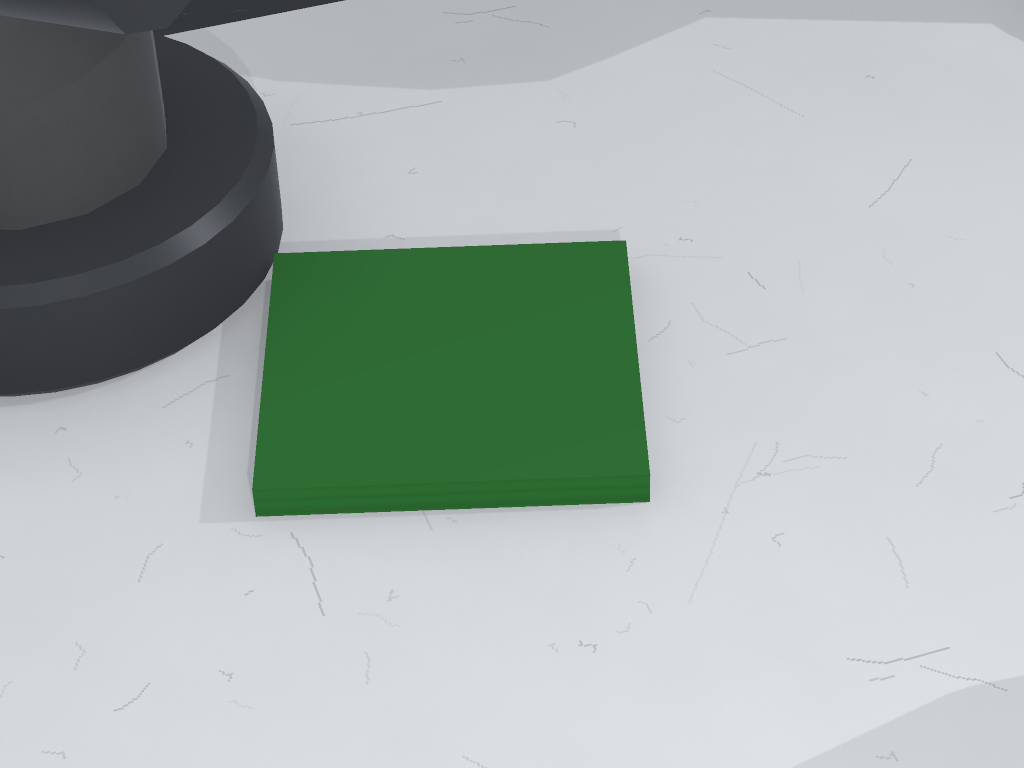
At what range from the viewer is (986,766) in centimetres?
49.4

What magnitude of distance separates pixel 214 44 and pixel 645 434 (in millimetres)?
237

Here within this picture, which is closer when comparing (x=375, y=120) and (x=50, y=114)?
(x=50, y=114)

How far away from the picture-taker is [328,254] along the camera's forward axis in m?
0.626

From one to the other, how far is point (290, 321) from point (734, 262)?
0.122m

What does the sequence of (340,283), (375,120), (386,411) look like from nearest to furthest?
(386,411) < (340,283) < (375,120)

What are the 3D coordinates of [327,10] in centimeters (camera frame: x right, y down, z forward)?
(-5.9, -11.9, 74.3)

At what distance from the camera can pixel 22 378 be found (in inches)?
23.22

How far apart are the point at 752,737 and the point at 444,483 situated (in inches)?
3.96

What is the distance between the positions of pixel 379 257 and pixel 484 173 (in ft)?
0.193

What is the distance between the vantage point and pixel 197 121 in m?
0.631

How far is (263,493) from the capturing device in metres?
0.555

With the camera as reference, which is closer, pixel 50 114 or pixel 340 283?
pixel 50 114

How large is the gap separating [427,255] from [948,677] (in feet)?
0.624

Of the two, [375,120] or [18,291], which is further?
[375,120]

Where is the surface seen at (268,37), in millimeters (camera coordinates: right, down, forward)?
(-76, -108, 731)

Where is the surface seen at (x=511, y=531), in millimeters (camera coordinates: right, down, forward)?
(0, 35, 554)

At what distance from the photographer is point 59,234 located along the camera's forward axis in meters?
0.592

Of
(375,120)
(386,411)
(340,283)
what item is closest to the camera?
(386,411)

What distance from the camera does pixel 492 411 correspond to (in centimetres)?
57.4

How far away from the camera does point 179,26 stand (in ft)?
6.651

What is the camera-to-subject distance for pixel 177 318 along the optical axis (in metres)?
0.598

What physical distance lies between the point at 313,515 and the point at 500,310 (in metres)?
0.081
